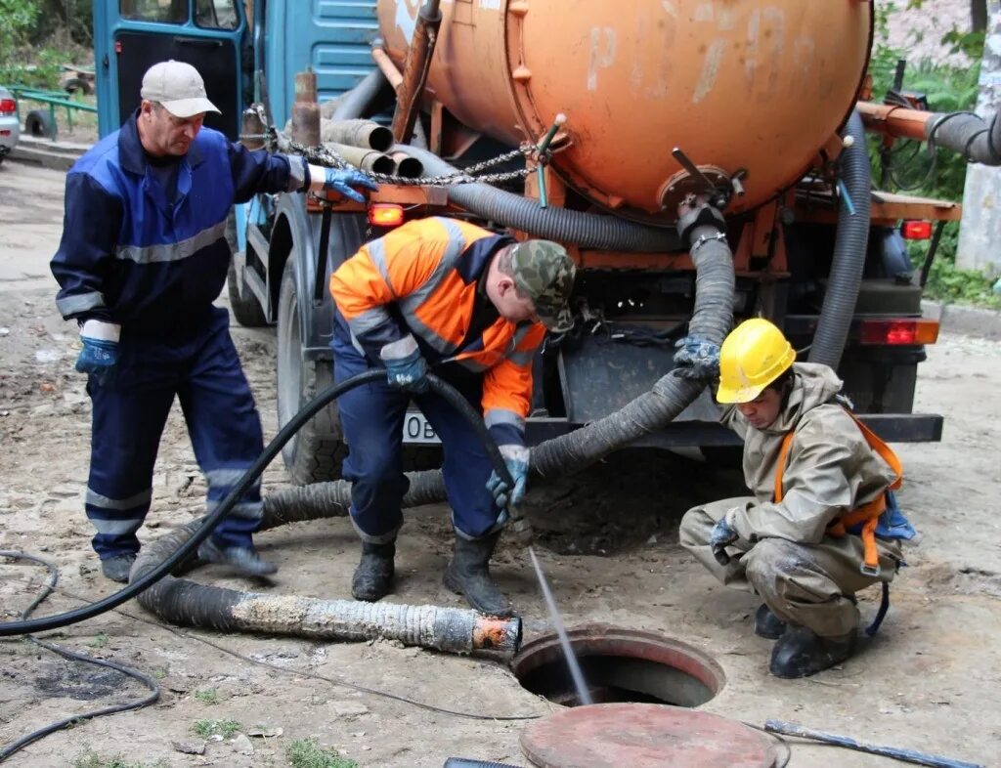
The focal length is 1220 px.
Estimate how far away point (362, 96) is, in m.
5.555
